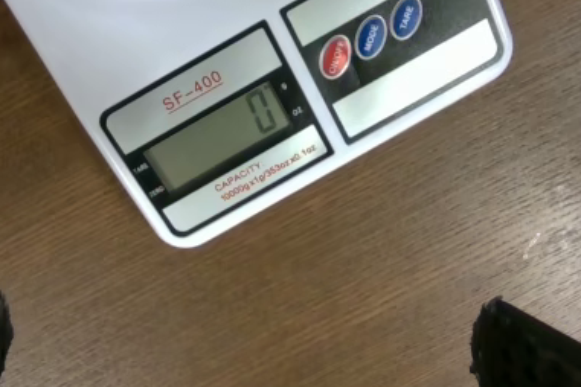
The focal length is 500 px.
Query: Estimate the left/right move needed to align the gripper with the scale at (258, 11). Report lengths in centimetres.
Result: 0.3 cm right
Query: Based on the wrist camera image, which vertical direction must the end effector shift to point directly at the scale?
Result: up
